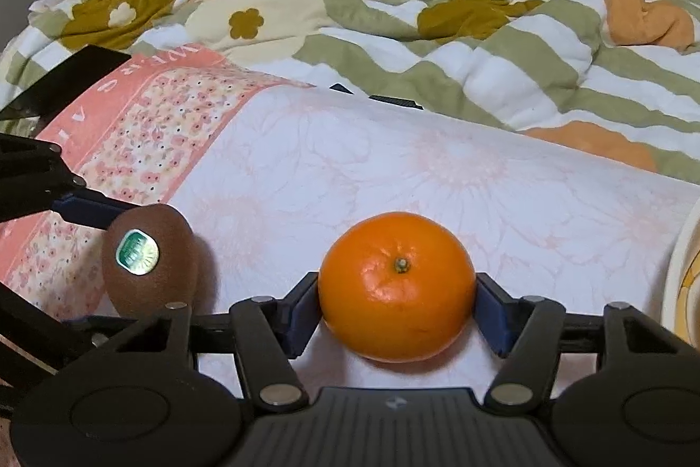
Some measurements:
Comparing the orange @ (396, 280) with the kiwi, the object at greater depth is the kiwi.
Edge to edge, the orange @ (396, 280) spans 51 mm.
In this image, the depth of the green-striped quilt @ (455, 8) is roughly 589 mm.
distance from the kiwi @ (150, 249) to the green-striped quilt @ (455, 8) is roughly 582 mm
